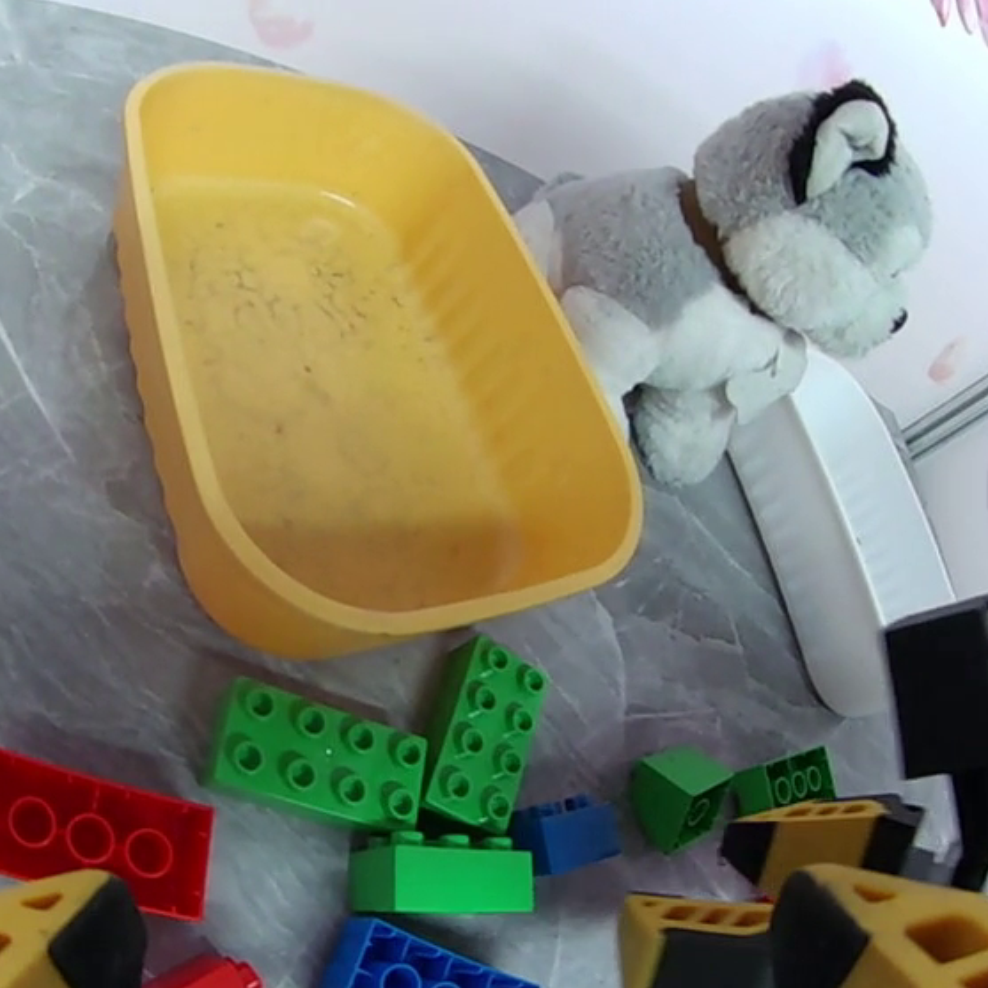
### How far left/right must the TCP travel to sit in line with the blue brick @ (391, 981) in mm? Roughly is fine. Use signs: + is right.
-23

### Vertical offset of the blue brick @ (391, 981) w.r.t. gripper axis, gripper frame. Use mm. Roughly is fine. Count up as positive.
-114

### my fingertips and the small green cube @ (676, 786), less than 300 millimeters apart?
yep

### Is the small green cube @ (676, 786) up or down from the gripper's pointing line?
down

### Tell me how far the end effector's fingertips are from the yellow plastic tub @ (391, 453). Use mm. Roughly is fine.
218

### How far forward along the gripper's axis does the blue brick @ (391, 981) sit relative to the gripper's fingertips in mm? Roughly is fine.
54

